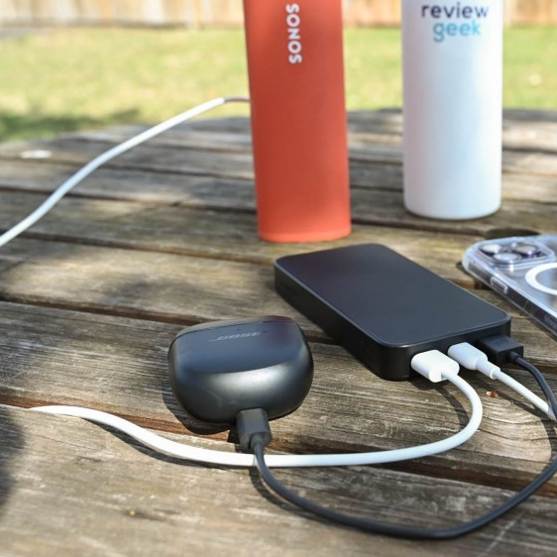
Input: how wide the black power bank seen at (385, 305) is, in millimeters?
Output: About 60 millimeters, judging by the image.
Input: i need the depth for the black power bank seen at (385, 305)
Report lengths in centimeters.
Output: Estimated at 67.3 centimeters.
